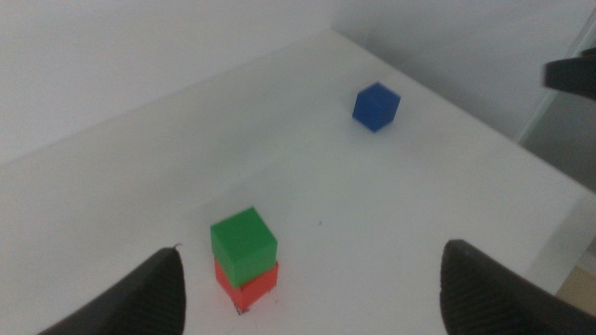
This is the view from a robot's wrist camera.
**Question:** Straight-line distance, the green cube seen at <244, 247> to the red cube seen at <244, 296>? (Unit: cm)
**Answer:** 7.1 cm

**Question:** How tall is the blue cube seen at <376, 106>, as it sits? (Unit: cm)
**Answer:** 6.5 cm

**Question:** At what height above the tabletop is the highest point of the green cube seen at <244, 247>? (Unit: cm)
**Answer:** 10.6 cm

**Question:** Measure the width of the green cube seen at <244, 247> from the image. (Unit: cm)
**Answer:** 6.2 cm

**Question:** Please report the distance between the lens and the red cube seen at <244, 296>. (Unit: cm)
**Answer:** 45.9 cm

